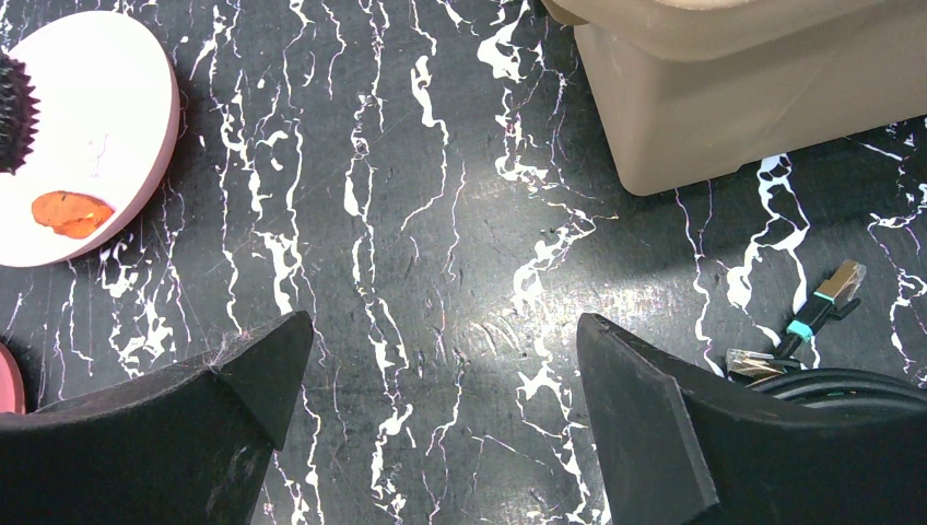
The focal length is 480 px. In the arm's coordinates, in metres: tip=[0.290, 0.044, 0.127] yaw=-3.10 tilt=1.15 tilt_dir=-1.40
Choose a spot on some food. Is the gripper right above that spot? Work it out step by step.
Food: at (69, 212)
Where the gripper would land: (504, 352)
Gap right in the picture ≈ -0.302 m
Gap up in the picture ≈ 0.103 m
Picture right, in the arm's axes = (cos(yaw), sin(yaw)) = (cos(-3.10), sin(-3.10)) = (-0.999, -0.042)
Picture up, in the arm's axes = (-sin(yaw), cos(yaw)) = (0.042, -0.999)
Move = gap right × picture right + gap up × picture up = -0.302 × (-0.999, -0.042) + 0.103 × (0.042, -0.999) = (0.306, -0.090) m
Goal = tip + move = (0.290, 0.044) + (0.306, -0.090) = (0.596, -0.046) m
Length of the move = √(0.306² + (-0.090)²) = 0.319 m
Lined up (within 0.02 m)? 0.319 ≥ 0.02, so no
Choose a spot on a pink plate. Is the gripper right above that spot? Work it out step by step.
Pink plate: at (94, 59)
Where the gripper would land: (504, 352)
Gap right in the picture ≈ -0.314 m
Gap up in the picture ≈ 0.233 m
Picture right, in the arm's axes = (cos(yaw), sin(yaw)) = (cos(-3.10), sin(-3.10)) = (-0.999, -0.042)
Picture up, in the arm's axes = (-sin(yaw), cos(yaw)) = (0.042, -0.999)
Move = gap right × picture right + gap up × picture up = -0.314 × (-0.999, -0.042) + 0.233 × (0.042, -0.999) = (0.323, -0.220) m
Goal = tip + move = (0.290, 0.044) + (0.323, -0.220) = (0.613, -0.176) m
Length of the move = √(0.323² + (-0.220)²) = 0.391 m
Lined up (within 0.02 m)? 0.391 ≥ 0.02, so no
